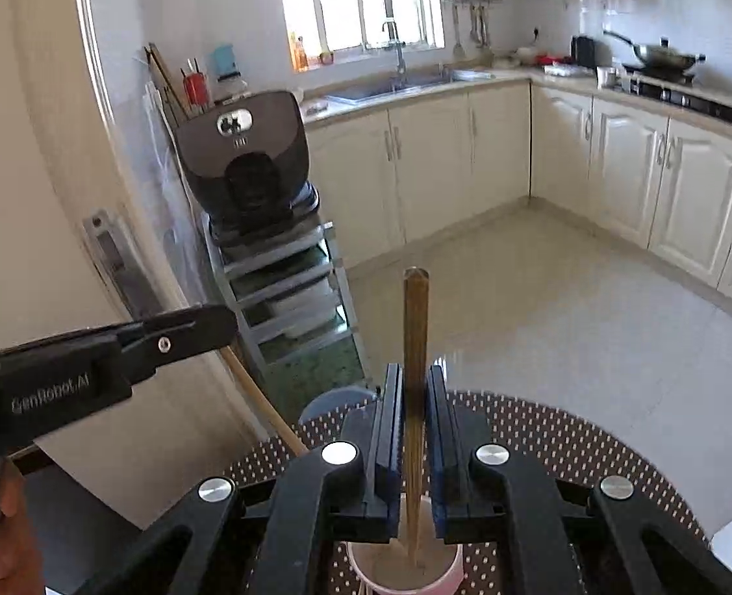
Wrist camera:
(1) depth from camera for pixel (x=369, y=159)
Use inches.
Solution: ~62.3 inches
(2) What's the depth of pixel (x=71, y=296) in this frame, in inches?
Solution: ~12.4 inches
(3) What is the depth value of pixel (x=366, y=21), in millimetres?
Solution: ~1840 millimetres
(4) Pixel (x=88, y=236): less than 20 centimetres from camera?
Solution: no
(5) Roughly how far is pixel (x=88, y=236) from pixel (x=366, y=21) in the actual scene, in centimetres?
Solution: ~213.5 centimetres
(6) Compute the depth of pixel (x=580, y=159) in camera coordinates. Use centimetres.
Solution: ~167.6 centimetres
